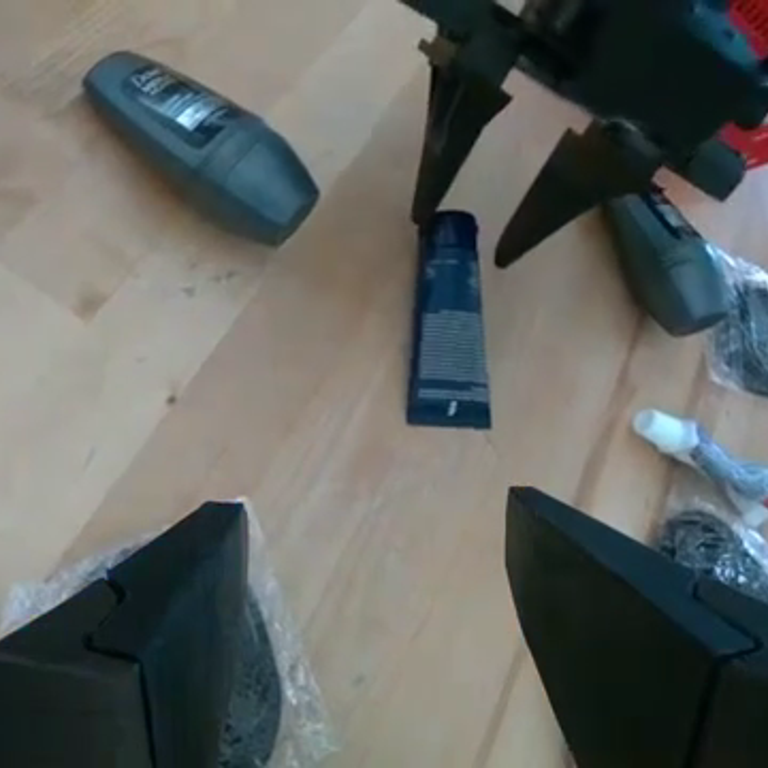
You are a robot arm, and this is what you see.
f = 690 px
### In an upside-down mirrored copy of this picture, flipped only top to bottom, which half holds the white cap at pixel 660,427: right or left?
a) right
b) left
a) right

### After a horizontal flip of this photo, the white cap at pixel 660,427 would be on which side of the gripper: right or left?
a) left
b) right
a) left

